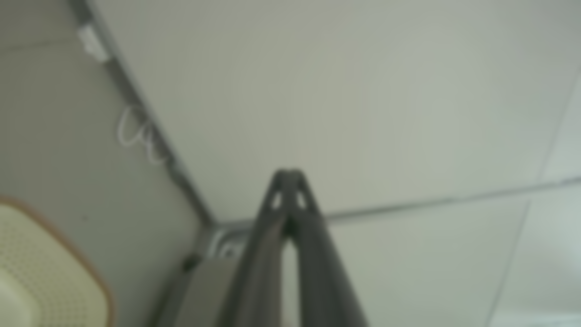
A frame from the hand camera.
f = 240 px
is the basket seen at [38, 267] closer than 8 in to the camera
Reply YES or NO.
NO.

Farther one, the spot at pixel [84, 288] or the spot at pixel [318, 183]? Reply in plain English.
The spot at pixel [318, 183] lies farther out.

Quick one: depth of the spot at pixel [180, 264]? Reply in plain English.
Depth: 33.3 in.

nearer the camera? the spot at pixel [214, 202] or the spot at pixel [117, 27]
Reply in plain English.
Closer: the spot at pixel [117, 27]

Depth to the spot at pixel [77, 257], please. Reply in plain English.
It's about 14.7 in away.

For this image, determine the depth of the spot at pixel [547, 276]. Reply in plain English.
Around 41.7 in.

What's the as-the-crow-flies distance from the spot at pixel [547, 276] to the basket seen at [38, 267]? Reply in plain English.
That's roughly 70.7 in.

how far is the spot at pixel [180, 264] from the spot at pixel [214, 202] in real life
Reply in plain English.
Somewhere around 9.3 in.

